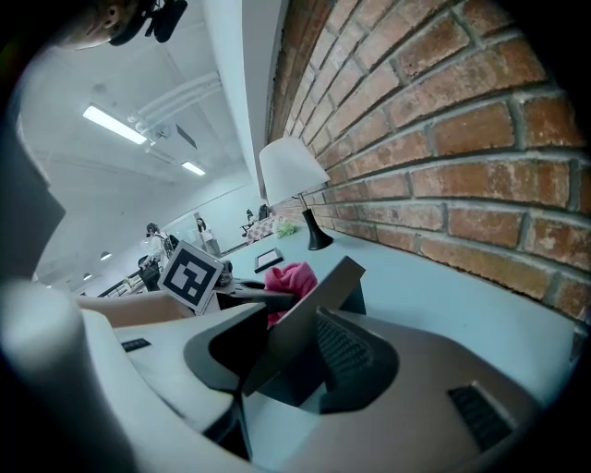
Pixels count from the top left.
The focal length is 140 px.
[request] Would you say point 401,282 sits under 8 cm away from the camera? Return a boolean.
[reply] false
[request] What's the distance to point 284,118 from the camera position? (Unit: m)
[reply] approx. 0.510 m
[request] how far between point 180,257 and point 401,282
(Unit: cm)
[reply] approx. 32.8 cm
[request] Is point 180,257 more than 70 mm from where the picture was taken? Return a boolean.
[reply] true
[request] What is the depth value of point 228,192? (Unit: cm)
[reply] approx. 432.3 cm
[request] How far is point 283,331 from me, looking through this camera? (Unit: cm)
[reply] approx. 9.0 cm
